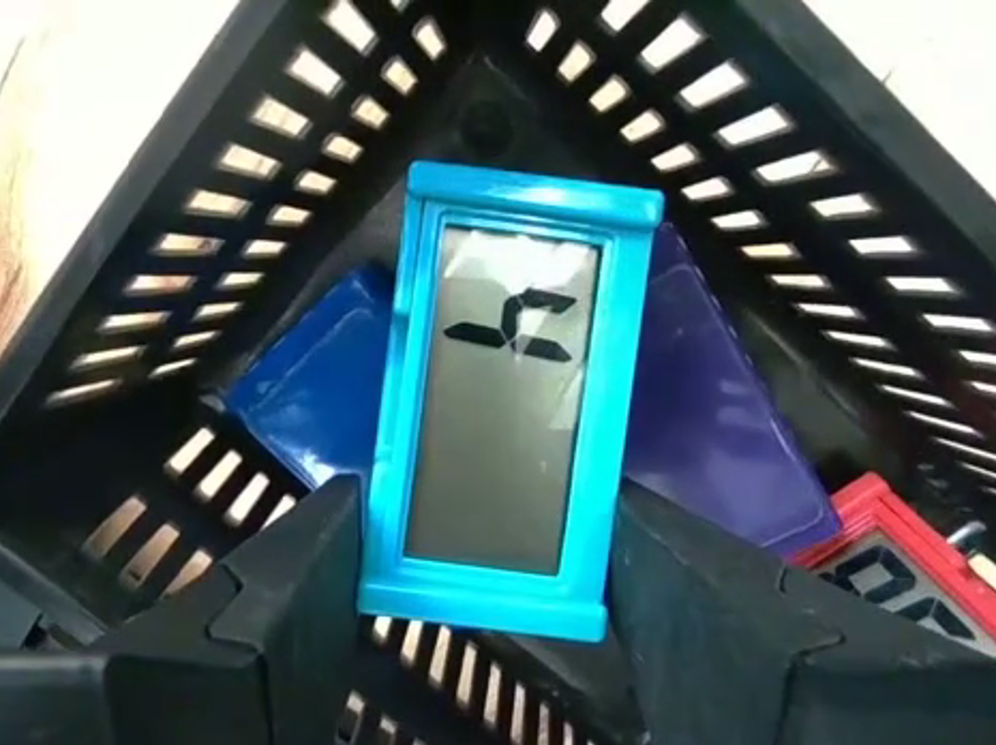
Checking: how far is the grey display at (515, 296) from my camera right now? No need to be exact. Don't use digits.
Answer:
Four inches.
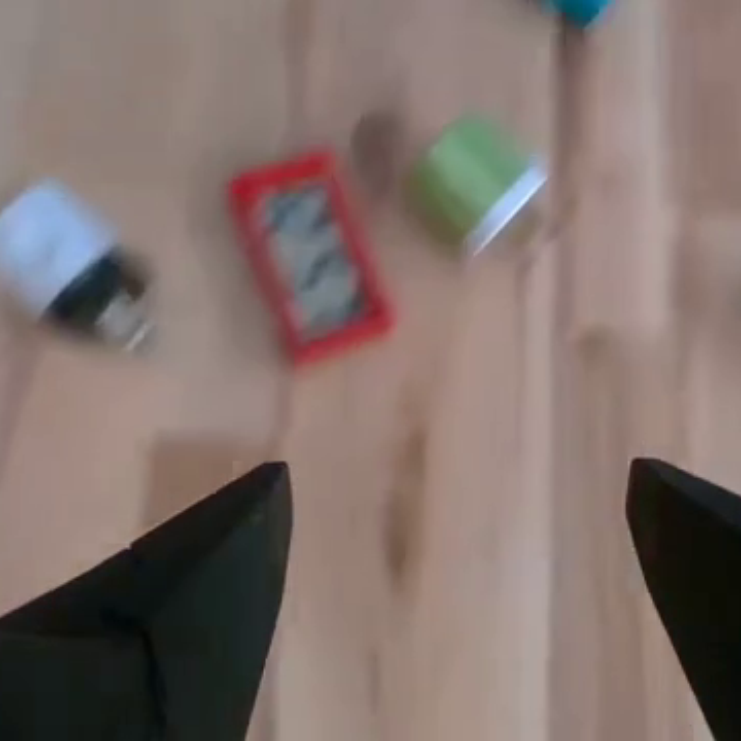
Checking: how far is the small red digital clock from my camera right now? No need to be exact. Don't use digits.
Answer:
Eight inches.
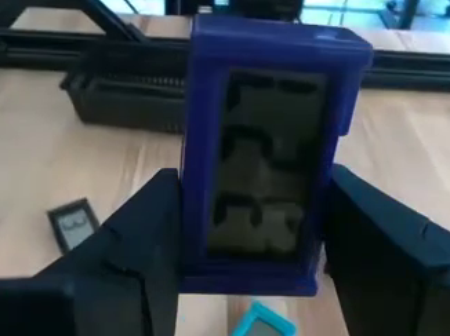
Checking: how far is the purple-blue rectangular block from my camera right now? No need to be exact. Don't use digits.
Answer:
Three inches.
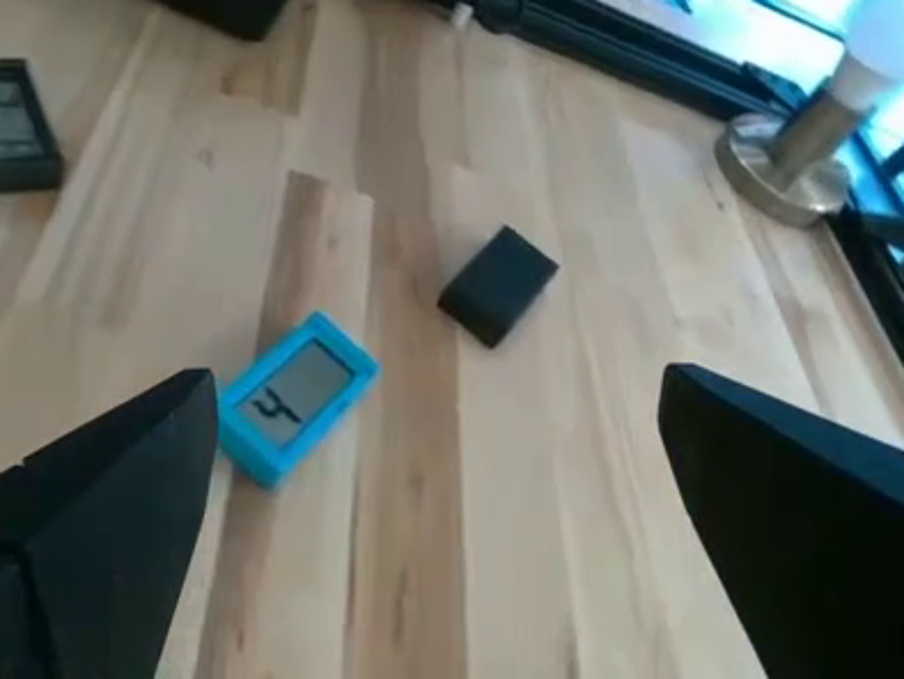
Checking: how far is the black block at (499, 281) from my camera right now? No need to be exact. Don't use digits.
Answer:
Fourteen inches.
